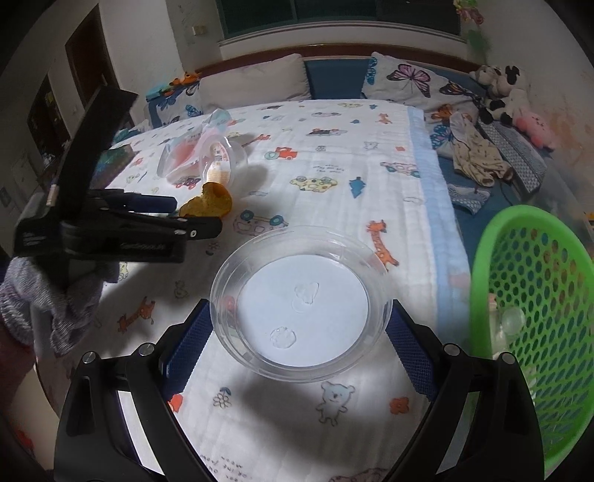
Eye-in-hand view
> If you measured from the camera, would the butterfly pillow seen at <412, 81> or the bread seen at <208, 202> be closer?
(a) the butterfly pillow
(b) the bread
(b) the bread
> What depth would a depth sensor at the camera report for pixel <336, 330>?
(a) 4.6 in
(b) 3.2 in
(a) 4.6 in
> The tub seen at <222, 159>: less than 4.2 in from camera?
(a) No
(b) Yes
(a) No
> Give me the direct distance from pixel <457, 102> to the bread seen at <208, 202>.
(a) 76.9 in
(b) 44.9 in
(b) 44.9 in
